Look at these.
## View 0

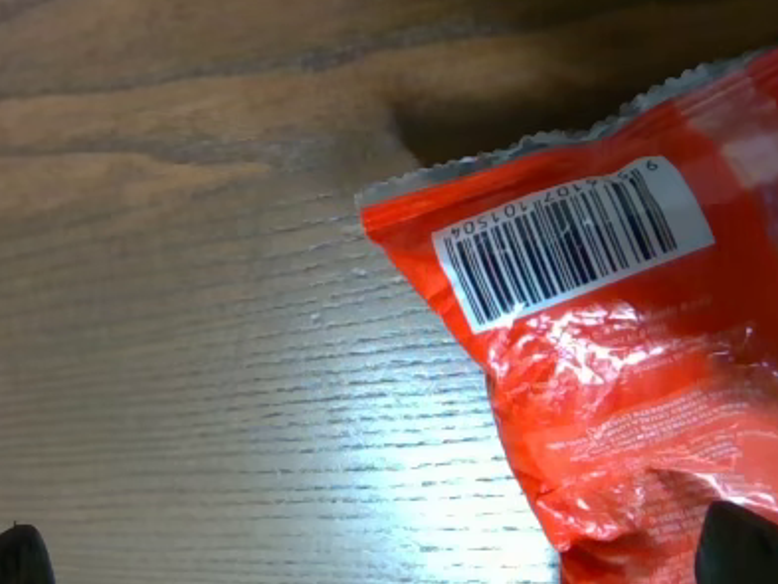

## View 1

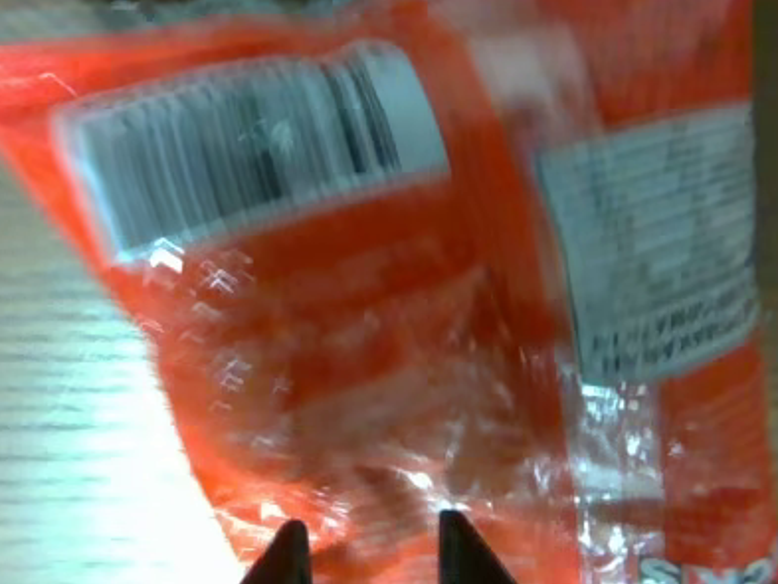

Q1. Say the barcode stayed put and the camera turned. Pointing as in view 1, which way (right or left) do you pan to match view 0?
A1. Left.

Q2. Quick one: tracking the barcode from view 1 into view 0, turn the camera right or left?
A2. Right.

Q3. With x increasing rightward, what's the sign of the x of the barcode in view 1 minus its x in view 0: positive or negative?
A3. Negative.

